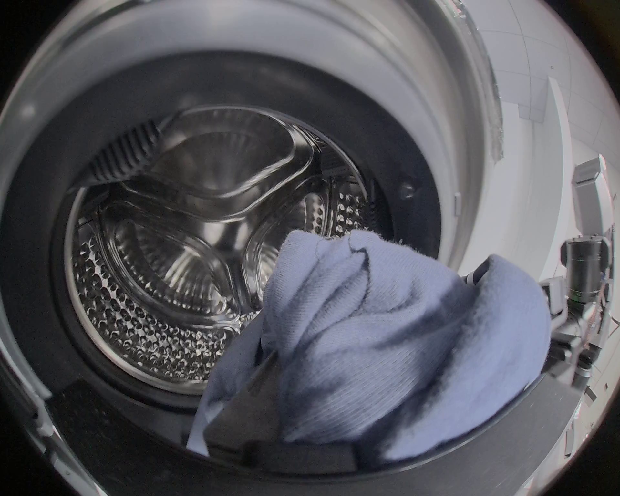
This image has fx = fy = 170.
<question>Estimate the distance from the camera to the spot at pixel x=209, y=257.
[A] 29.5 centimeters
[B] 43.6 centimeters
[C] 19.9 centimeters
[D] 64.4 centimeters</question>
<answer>[A]</answer>
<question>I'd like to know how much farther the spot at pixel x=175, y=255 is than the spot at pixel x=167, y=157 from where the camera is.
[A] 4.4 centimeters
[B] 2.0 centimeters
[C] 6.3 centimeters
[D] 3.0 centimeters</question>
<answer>[C]</answer>
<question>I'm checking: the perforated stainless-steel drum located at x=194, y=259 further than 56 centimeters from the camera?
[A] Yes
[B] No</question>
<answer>[B]</answer>
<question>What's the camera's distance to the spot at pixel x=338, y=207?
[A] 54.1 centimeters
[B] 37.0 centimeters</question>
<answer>[B]</answer>
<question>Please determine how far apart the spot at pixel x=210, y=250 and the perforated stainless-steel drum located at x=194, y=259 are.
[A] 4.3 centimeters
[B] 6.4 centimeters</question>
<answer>[A]</answer>
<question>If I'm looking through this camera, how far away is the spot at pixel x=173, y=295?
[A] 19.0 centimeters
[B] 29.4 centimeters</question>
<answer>[B]</answer>
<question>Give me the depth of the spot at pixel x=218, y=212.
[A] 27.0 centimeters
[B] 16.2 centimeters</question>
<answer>[A]</answer>
